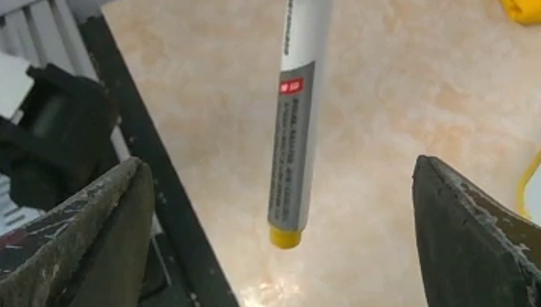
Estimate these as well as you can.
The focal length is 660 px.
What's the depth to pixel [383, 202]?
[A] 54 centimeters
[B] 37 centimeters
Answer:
A
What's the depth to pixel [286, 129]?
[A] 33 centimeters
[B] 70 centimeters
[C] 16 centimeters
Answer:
C
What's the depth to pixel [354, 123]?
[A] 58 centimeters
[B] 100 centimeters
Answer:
A
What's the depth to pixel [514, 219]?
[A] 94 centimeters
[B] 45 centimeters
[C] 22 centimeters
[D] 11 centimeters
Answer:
D
